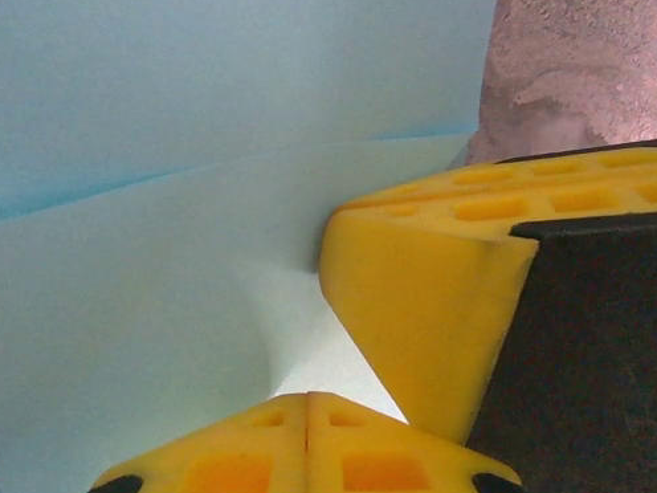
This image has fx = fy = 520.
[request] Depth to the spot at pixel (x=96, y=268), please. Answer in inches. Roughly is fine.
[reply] Depth: 3 inches.
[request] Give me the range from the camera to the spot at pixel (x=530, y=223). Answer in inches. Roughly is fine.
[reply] 3 inches or so.
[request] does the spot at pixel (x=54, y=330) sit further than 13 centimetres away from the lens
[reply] nope
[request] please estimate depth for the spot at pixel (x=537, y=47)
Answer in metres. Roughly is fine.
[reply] Maybe 0.12 metres.
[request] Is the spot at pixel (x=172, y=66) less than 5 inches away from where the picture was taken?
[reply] yep
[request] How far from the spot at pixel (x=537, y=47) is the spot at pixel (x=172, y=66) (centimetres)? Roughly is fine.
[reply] I get 9 centimetres.
